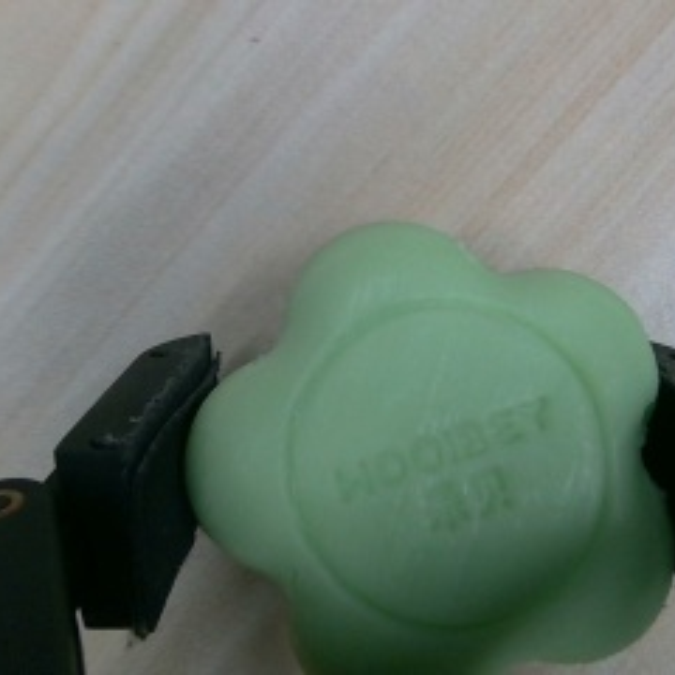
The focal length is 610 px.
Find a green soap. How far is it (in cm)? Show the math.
Location: (417, 476)
Edge pixels: (188, 456), (644, 440)
Size in pixels = √((644 - 188)² + (456 - 440)²) = 456 px
Actual size ≈ 5.8 cm
Distance from the camera = focal length × actual size / size in pixels = 610 × 5.8 / 456 = 7.8 cm
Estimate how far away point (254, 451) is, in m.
0.07
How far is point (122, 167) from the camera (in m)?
0.11
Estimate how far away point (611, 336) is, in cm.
7.8
